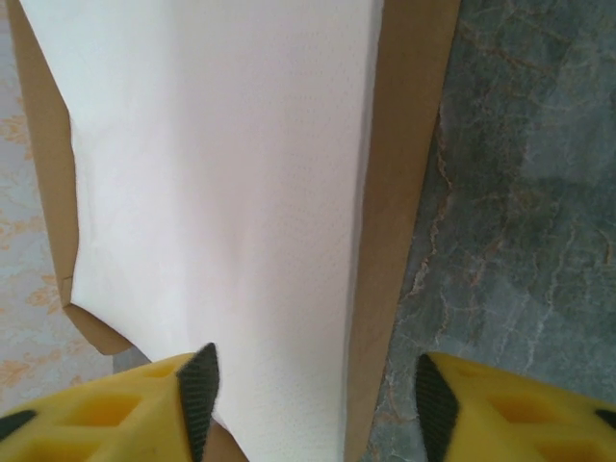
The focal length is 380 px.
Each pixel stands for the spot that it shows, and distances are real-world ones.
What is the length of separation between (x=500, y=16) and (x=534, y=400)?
0.09 metres

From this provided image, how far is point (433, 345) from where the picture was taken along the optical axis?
0.450 feet

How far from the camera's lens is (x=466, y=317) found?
0.13m

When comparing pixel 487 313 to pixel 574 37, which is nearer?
pixel 574 37

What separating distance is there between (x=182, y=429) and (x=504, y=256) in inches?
3.87

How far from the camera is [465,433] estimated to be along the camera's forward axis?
6.4cm

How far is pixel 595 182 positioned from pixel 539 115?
0.02 meters

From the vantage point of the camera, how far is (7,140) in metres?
0.24

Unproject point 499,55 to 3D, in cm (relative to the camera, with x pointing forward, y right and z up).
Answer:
(10.2, 5.1, 4.7)

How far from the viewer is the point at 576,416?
2.39 inches

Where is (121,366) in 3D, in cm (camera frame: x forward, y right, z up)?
(38.6, -19.7, -14.3)

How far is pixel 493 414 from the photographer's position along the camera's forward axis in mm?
62

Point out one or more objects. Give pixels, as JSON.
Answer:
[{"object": "brown card", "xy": [405, 174]}]

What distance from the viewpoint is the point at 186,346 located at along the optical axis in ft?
0.55

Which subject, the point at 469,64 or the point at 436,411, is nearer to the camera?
the point at 436,411

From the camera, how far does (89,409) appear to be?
67mm

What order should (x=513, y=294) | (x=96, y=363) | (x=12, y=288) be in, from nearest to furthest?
(x=513, y=294), (x=12, y=288), (x=96, y=363)
